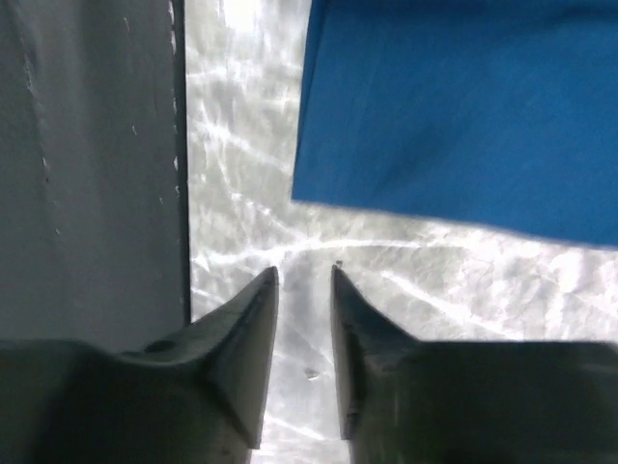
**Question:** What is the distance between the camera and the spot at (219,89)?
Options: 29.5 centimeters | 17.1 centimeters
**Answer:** 17.1 centimeters

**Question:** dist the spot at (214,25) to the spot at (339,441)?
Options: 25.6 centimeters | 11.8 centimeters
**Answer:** 25.6 centimeters

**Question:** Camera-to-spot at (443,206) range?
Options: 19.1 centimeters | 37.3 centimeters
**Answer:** 19.1 centimeters

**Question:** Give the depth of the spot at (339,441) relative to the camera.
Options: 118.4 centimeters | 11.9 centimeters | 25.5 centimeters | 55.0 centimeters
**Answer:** 25.5 centimeters

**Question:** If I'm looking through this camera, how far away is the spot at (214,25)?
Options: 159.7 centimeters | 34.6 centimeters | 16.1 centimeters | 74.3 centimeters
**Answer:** 16.1 centimeters

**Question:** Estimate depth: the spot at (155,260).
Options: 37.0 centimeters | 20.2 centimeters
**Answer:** 20.2 centimeters

